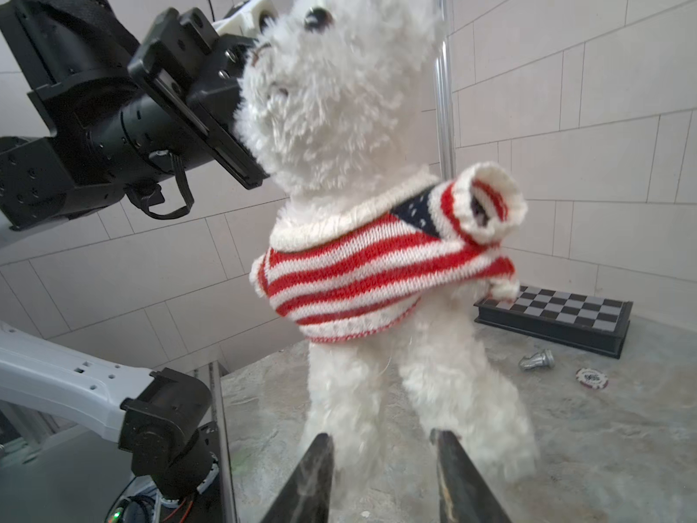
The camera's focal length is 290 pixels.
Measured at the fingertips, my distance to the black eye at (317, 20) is 0.177 meters.
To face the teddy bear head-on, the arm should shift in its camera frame up.
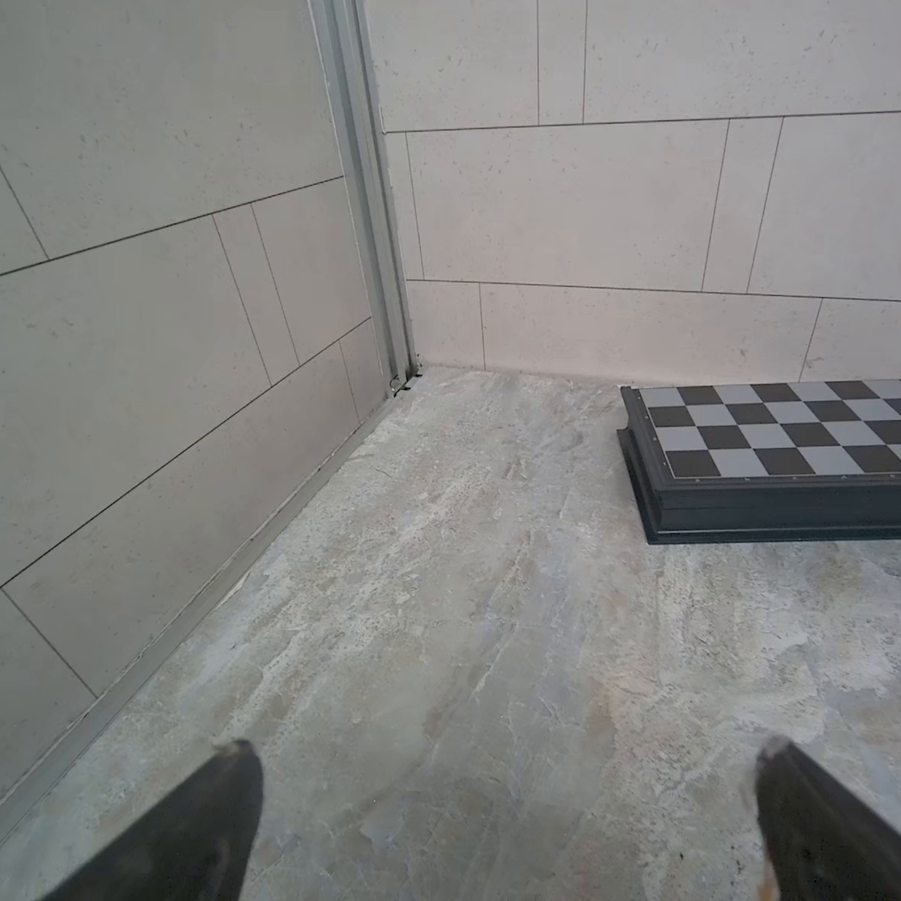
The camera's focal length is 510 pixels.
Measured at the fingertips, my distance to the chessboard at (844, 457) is 0.308 meters.
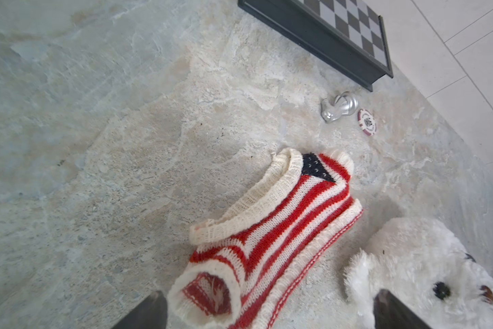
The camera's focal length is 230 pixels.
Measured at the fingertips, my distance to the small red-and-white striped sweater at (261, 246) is 0.085 meters.
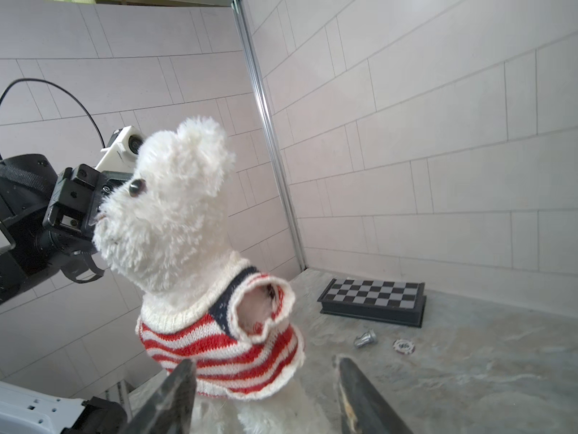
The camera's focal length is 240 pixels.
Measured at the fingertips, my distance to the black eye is 0.155 meters.
